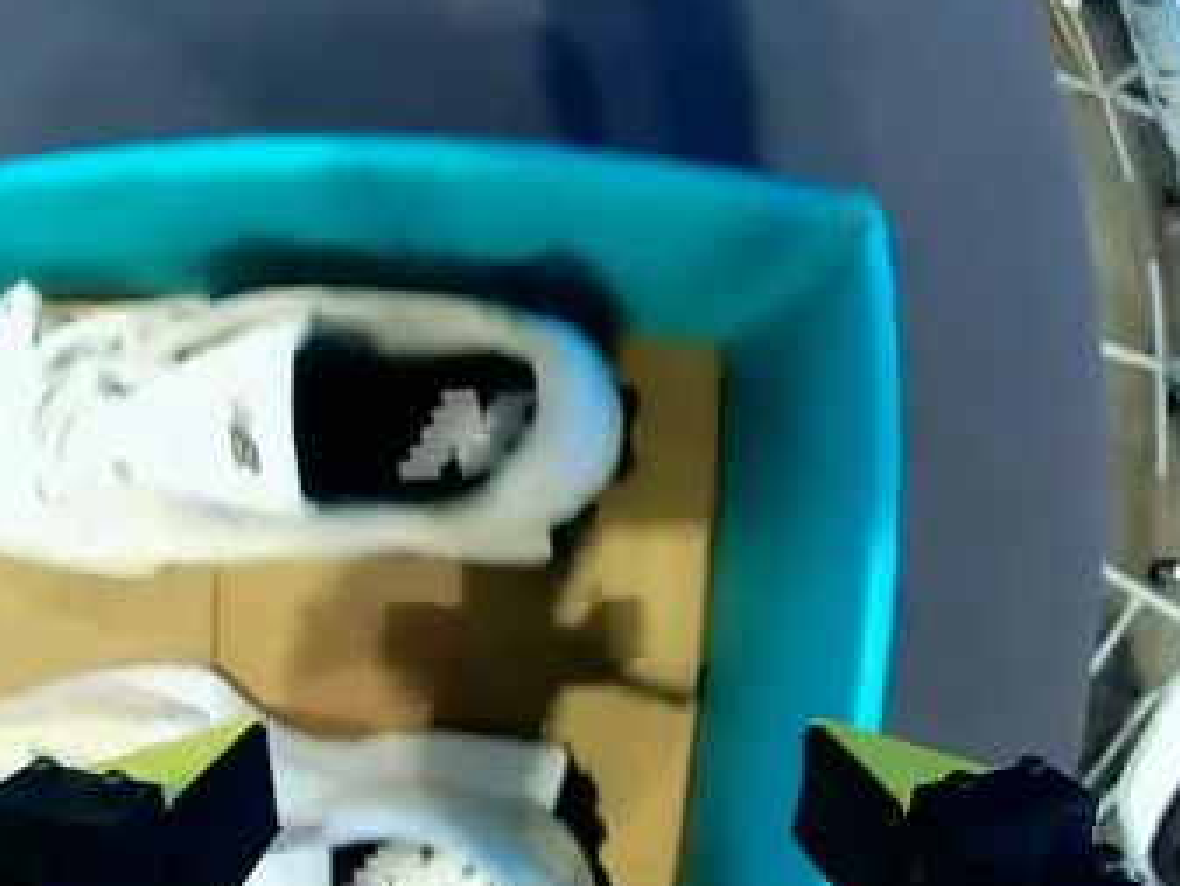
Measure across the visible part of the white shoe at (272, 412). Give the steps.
Actual size: about 7.7 cm
Edge pixels: (271, 553), (274, 290)
Size in the image = sqrt((274 - 271)^2 + (553 - 290)^2) = 263 px
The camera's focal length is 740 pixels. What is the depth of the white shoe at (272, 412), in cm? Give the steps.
Depth = focal length * actual size / size in the image = 740 * 7.7 / 263 = 21.7 cm
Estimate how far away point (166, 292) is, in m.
0.28
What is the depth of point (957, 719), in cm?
31.1
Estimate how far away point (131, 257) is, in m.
0.24
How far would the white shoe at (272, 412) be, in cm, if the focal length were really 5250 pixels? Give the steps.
Depth = focal length * actual size / size in the image = 5250 * 7.7 / 263 = 153.7 cm
